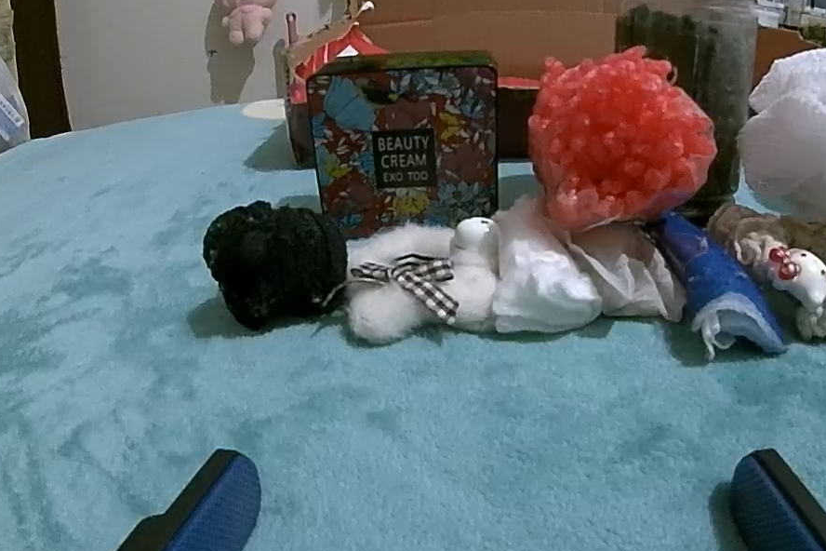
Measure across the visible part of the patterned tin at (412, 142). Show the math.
Real span ≈ 6.5 cm
Endpoints: (315, 150), (496, 137)
Span in pixels = √((496 - 315)² + (150 - 137)²) = 181 px
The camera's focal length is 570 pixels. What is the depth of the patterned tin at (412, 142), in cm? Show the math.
Depth = focal length × real span / span in pixels = 570 × 6.5 / 181 = 20.5 cm
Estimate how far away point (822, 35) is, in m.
1.08
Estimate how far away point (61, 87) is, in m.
1.22
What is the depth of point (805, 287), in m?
0.15
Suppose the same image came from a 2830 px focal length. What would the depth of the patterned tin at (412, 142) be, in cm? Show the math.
Depth = focal length × real span / span in pixels = 2830 × 6.5 / 181 = 101.6 cm
